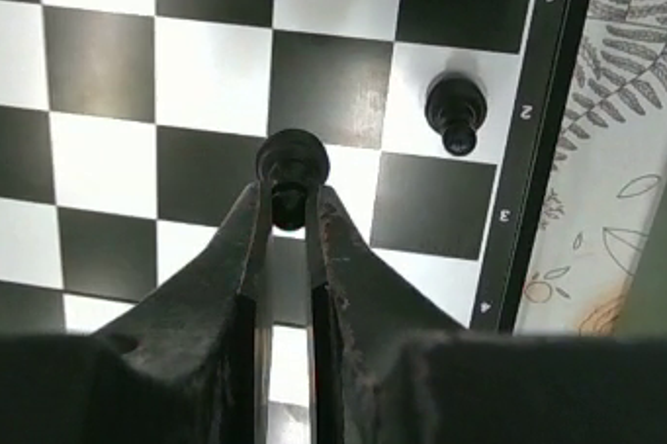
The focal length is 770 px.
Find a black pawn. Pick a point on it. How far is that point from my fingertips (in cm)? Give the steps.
Where the fingertips would meet: pixel (286, 210), depth ≈ 14.9 cm
Black pawn: pixel (454, 100), depth ≈ 19.4 cm
Ahead = object depth − fingertip depth = 19.4 − 14.9 = 4.5 cm
Right of the fingertips ≈ 4.2 cm
Down from the fingertips ≈ -2.2 cm
Total distance = √(ahead² + right² + down²) = √(4.5² + 4.2² + (-2.2)²) = 6.5 cm
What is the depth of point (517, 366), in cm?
3.3
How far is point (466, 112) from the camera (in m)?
0.19
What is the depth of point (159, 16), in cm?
20.3
